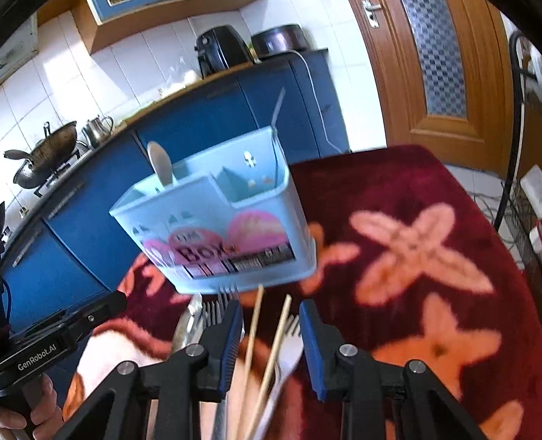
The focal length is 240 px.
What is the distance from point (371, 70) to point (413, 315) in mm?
1468

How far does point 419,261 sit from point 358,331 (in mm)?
98

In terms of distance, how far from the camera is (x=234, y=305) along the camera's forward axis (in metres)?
0.108

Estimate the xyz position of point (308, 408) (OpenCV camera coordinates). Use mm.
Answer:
(28, 135, 128)

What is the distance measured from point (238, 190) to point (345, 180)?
0.189 metres

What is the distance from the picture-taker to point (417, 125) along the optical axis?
1134 mm

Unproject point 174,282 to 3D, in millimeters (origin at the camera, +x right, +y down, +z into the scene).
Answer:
(-126, 80, 280)

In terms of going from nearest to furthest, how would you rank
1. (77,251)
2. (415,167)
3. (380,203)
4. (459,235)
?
(459,235)
(380,203)
(415,167)
(77,251)

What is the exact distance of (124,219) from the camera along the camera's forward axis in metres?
0.214

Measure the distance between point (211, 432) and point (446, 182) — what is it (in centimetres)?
41.0

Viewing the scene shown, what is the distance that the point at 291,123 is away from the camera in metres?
1.117

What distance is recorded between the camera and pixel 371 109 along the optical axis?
1.305m

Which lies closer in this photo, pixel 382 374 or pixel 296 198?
pixel 382 374

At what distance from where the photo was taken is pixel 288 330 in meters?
0.187

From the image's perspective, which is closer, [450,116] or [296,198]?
[296,198]

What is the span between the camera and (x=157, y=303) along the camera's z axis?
0.279 meters

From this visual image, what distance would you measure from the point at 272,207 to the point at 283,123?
1.000 m

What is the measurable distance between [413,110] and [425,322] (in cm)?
139.6

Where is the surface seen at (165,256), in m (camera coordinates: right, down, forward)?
(-0.116, 0.038, 0.238)

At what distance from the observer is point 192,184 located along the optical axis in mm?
177

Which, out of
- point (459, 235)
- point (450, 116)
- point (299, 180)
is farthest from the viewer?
point (450, 116)

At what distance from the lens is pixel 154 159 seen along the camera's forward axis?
0.210 meters

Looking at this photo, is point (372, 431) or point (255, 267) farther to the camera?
point (255, 267)
